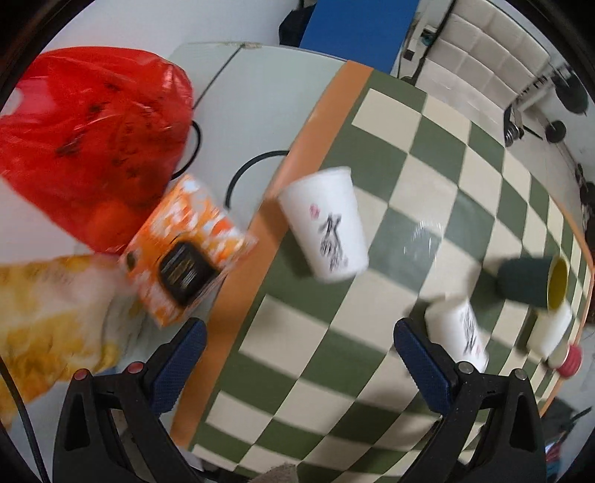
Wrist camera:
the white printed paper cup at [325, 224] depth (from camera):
0.183 m.
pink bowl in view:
No.
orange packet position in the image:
[185, 253]
